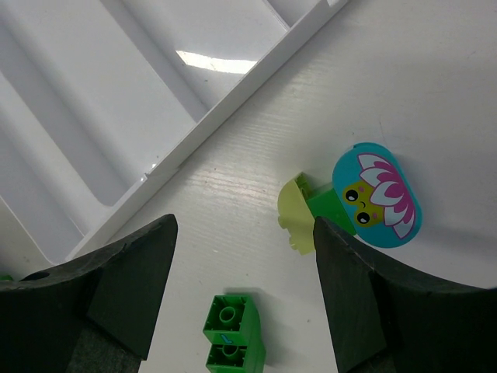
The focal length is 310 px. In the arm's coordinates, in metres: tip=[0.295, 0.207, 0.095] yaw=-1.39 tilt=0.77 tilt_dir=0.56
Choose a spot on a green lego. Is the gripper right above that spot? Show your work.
Green lego: pixel (234, 342)
Where the gripper would land: (274, 200)
Gap right in the image ≈ -0.029 m
Gap up in the image ≈ -0.111 m
Image right, in the arm's axes = (cos(yaw), sin(yaw)) = (cos(-1.39), sin(-1.39)) = (0.180, -0.984)
Image up, in the arm's axes = (-sin(yaw), cos(yaw)) = (0.984, 0.180)
Move = gap right × image right + gap up × image up = -0.029 × (0.180, -0.984) + (-0.111) × (0.984, 0.180) = (-0.114, 0.009) m
New position = tip + move = (0.295, 0.207) + (-0.114, 0.009) = (0.181, 0.216) m
Distance to move = √((-0.114)² + 0.009²) = 0.114 m
Lined up (within 0.02 m)? 0.114 ≥ 0.02, so no
